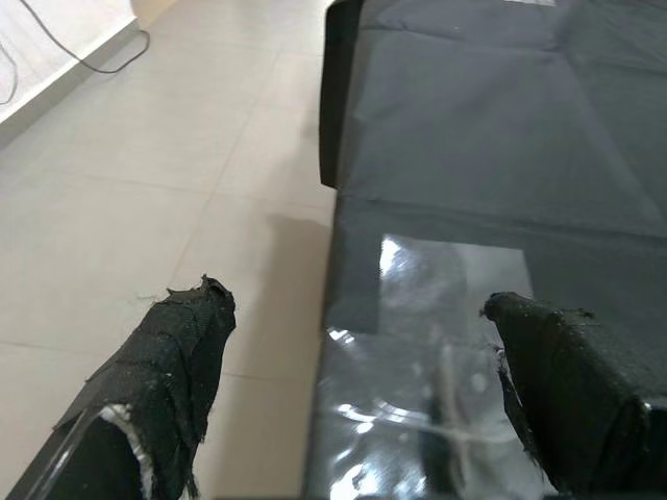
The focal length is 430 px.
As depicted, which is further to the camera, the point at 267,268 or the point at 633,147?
the point at 267,268

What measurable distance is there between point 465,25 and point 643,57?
15.6cm

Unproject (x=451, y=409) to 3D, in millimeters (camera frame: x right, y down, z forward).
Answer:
(37, 51, 138)

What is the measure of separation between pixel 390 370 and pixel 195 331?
3.36 inches

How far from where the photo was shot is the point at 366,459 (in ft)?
0.438

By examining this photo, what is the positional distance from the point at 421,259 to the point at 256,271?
33.39 inches

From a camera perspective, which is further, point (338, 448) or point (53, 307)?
point (53, 307)

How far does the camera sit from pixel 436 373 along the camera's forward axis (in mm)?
146

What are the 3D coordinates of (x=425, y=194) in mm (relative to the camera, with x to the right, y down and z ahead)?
(43, -28, 209)

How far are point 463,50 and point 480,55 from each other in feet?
0.047

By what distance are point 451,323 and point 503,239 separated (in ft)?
0.187

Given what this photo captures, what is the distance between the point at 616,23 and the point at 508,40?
0.162m

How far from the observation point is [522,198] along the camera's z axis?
0.214 metres

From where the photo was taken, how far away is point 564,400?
2.90 inches

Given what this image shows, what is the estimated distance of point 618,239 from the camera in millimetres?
199

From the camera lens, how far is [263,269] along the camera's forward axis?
1.004m

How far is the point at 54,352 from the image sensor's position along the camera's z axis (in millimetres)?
816

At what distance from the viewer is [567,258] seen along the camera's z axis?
0.615 feet

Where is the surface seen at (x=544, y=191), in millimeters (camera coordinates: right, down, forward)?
(108, -32, 220)

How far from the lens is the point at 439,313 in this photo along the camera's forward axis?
0.162 metres

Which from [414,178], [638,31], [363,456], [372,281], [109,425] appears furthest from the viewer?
[638,31]

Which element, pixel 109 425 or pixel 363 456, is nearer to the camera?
pixel 109 425

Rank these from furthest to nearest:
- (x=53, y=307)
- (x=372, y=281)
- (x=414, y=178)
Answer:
(x=53, y=307), (x=414, y=178), (x=372, y=281)
